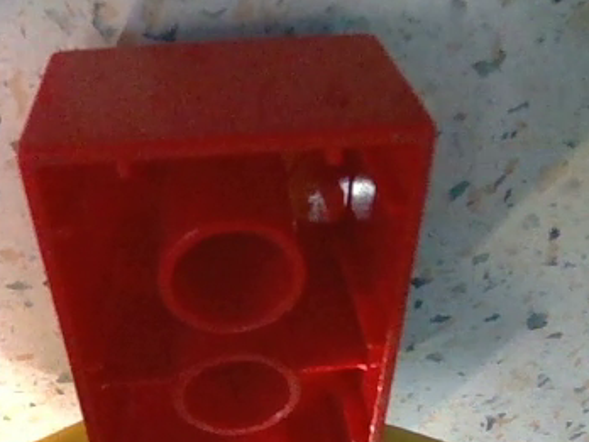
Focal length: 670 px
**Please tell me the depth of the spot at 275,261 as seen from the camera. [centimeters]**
6.1

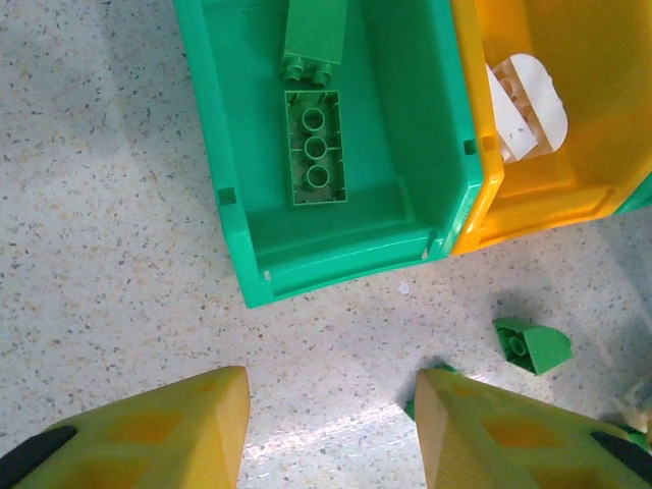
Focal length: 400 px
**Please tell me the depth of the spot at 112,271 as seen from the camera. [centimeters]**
22.3

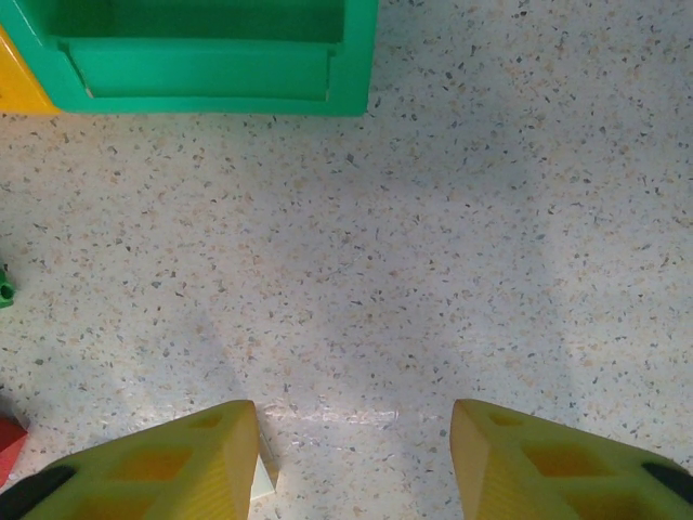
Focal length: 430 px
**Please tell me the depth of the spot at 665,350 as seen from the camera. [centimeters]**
21.2

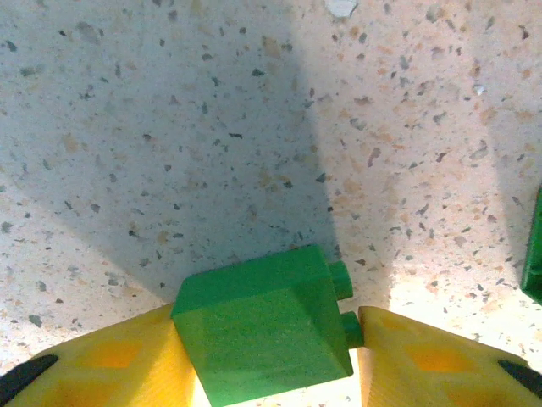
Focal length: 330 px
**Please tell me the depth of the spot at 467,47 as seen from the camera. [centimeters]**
7.5

